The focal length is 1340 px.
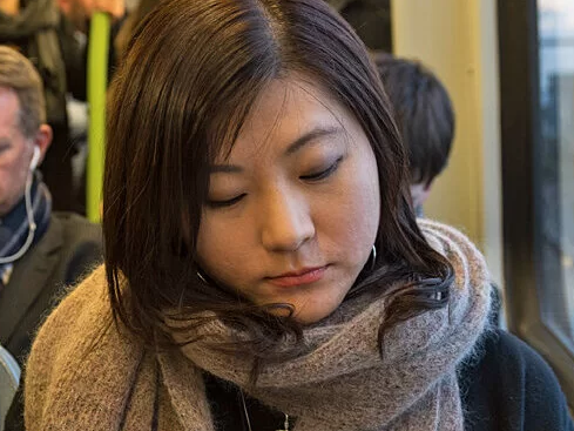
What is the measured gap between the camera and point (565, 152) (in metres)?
3.52

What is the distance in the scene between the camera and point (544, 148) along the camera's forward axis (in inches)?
144

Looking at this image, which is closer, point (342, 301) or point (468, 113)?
point (342, 301)

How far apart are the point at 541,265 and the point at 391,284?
2371mm

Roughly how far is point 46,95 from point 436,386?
2882 millimetres

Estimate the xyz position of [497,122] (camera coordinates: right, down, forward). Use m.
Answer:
(0.57, -0.25, 3.82)

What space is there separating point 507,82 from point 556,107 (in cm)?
26

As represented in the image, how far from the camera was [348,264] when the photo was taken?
1.30 meters

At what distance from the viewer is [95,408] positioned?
54.4 inches

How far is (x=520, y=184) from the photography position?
378cm

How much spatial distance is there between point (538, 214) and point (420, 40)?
0.66m

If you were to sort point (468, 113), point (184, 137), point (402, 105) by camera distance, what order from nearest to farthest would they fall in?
point (184, 137)
point (402, 105)
point (468, 113)

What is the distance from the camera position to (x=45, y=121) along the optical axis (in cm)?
397

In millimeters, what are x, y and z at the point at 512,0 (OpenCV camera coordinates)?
(577, -559, 3652)

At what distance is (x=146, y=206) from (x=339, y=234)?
0.19 m

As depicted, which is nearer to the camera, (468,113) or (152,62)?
(152,62)

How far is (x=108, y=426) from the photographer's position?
138 cm

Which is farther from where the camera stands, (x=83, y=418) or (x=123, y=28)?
(x=123, y=28)

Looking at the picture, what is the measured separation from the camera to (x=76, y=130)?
419 cm

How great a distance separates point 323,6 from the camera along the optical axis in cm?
136

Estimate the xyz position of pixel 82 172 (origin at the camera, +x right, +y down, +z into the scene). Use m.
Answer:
(-0.65, -0.14, 4.26)

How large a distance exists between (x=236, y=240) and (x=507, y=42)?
259 cm

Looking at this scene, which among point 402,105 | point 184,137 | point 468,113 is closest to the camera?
point 184,137
